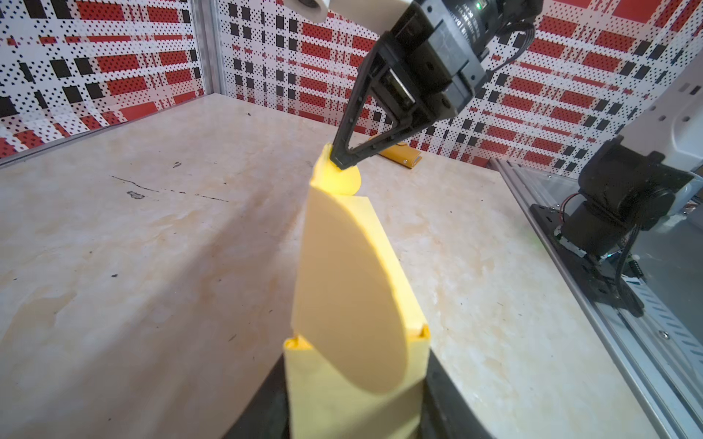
Need depth of the spot at pixel x=204, y=77 from the camera. Use mm.
=> 604 millimetres
By how much does the camera's distance to the spot at pixel x=284, y=25 exceed its distance to the spot at pixel x=99, y=49, in mm?
=> 152 millimetres
How far away does the spot at pixel x=594, y=118 sit from the point where this was shot, in mm?
=> 573 millimetres
Between the spot at pixel x=523, y=125 and the spot at pixel x=549, y=386, which is further from where the shot was taken?
=> the spot at pixel x=523, y=125
What's the length of the vector from the spot at pixel x=204, y=77 to the spot at pixel x=523, y=125, in mm?
=> 783 millimetres
From the viewpoint of this shot, is the spot at pixel x=507, y=122 under 800 millimetres away? Answer yes or no.
=> yes
Calculate the distance from the spot at pixel x=284, y=25 to the spot at pixel x=594, y=118. Use mm.
=> 737 millimetres
